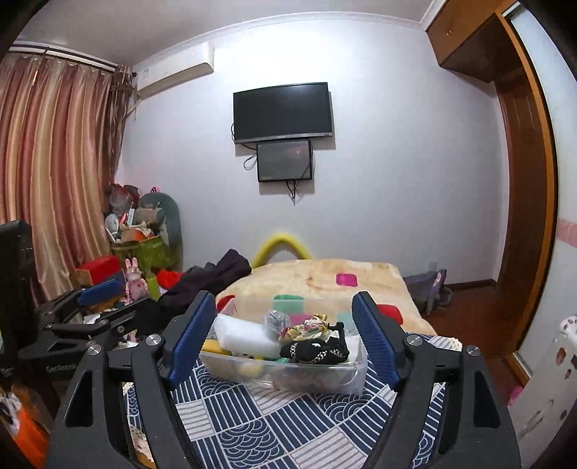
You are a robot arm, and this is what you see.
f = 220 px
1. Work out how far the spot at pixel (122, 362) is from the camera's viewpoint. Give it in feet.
Relative to the camera, the spot at pixel (122, 362) sits at a depth of 0.2 ft.
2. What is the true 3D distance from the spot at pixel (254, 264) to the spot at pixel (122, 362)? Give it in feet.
The real-world distance between the spot at pixel (254, 264) and the spot at pixel (122, 362) is approximately 5.7 ft.
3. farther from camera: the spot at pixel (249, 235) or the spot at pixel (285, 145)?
Given the spot at pixel (249, 235) and the spot at pixel (285, 145), the farther one from the lens is the spot at pixel (249, 235).
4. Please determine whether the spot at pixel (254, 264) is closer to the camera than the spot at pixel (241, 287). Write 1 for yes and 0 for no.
0
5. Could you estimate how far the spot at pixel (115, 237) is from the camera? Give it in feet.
The range from the camera to the spot at pixel (115, 237) is 4.9 ft.
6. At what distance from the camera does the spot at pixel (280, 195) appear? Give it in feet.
The spot at pixel (280, 195) is at a depth of 5.4 ft.
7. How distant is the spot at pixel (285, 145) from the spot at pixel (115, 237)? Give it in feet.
Going straight from the spot at pixel (115, 237) to the spot at pixel (285, 145) covers 5.1 ft.
